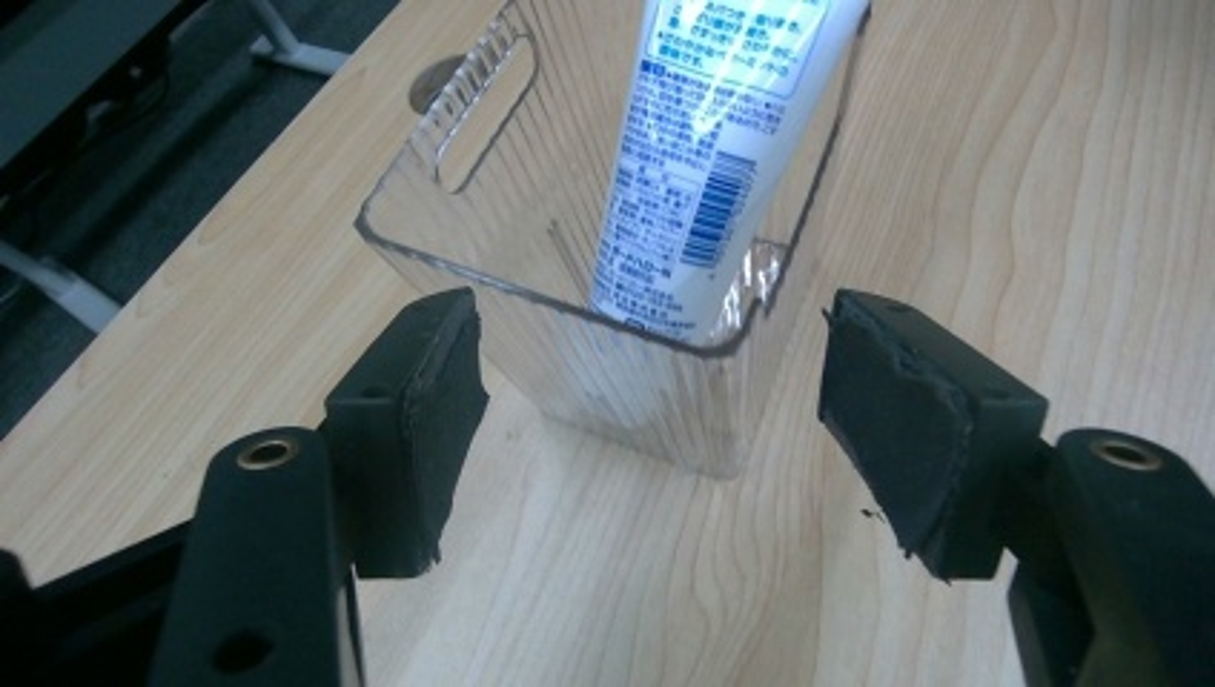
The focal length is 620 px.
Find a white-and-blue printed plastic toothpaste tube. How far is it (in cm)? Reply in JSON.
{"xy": [735, 55], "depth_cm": 15.5}
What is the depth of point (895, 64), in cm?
28.3
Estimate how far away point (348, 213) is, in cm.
31.3
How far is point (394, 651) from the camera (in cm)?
20.7
